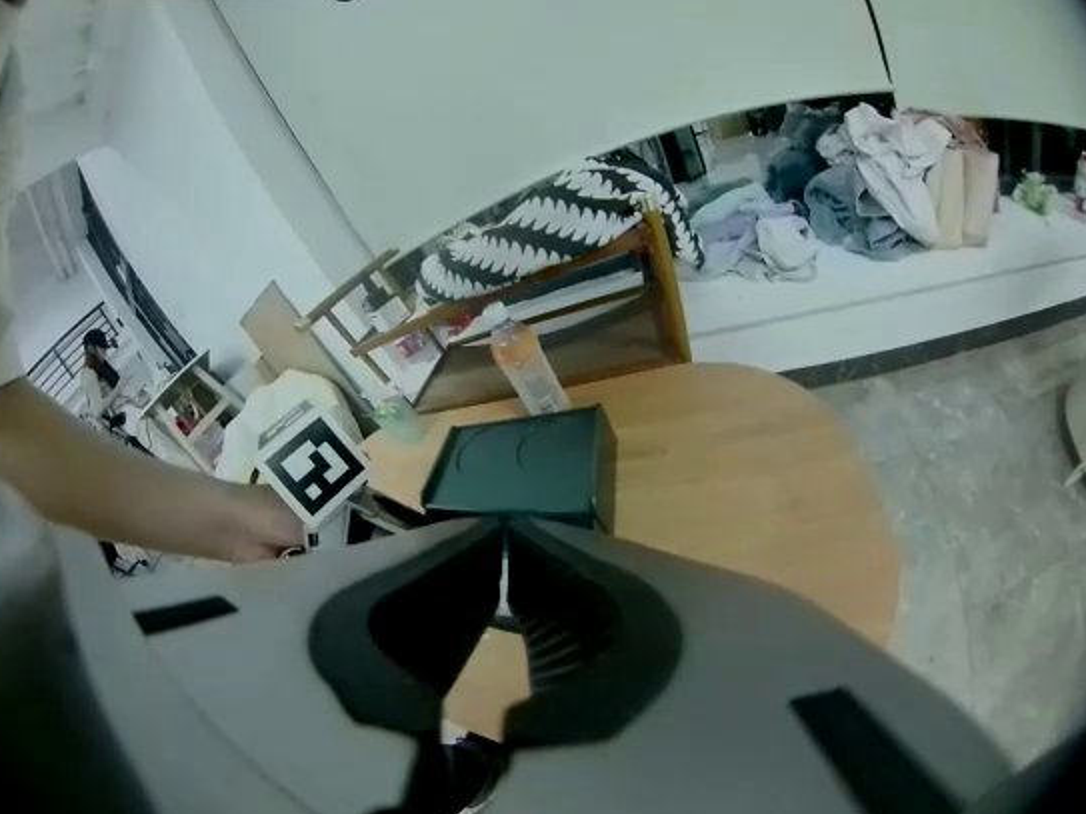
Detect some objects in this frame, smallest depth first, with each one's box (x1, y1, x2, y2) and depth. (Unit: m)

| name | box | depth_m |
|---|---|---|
| dark green box | [422, 406, 616, 532] | 0.342 |
| black and white pillow | [420, 154, 706, 302] | 0.349 |
| small plastic bottle | [482, 302, 570, 414] | 0.390 |
| wooden chair | [352, 210, 692, 412] | 0.576 |

